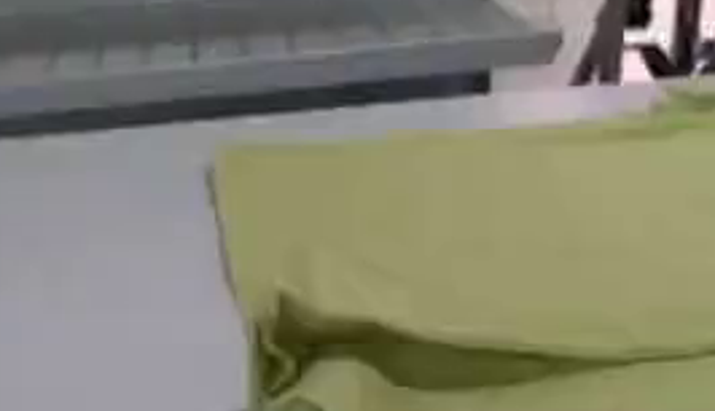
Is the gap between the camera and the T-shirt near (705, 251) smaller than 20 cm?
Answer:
no
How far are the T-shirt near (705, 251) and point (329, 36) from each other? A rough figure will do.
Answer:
It's about 80 cm.
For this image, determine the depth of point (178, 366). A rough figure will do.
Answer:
I'd estimate 30 cm.
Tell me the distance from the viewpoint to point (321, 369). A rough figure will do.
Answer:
Maybe 27 cm.
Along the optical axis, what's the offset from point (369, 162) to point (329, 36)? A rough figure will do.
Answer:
Point (329, 36) is farther by 64 cm.
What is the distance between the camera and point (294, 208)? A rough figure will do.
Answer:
Estimated at 42 cm.
